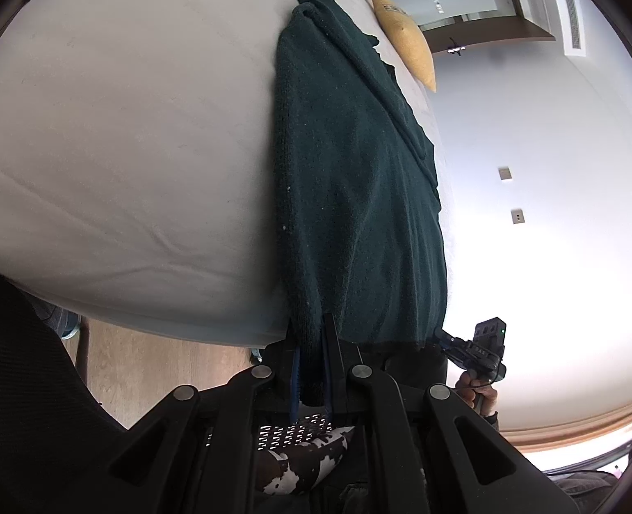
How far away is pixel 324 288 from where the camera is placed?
0.15 meters

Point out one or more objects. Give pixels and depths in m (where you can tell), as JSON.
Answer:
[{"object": "yellow pillow", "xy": [409, 45]}, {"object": "white bed", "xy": [134, 156], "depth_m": 0.073}, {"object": "dark green knitted garment", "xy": [359, 197], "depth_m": 0.183}]

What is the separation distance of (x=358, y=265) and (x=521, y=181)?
2173mm

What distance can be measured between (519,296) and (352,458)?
1.84 m

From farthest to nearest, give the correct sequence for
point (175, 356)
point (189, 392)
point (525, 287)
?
point (525, 287), point (175, 356), point (189, 392)

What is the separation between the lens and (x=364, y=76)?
0.827 ft

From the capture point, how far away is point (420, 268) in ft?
1.03

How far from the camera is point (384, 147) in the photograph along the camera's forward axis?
257 millimetres

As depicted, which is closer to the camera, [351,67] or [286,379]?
[286,379]

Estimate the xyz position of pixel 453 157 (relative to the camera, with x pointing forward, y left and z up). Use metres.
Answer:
(1.876, -1.214, 0.874)

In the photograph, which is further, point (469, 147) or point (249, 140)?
point (469, 147)

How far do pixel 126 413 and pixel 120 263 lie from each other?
671 millimetres

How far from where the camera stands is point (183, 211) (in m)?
0.09

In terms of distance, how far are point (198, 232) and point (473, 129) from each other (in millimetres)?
2518

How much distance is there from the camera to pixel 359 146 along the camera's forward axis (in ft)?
0.65

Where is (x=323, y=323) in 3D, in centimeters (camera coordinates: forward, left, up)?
(11.3, -0.3, -3.0)

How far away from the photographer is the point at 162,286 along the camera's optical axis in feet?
0.28

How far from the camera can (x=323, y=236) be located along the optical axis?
0.493 ft
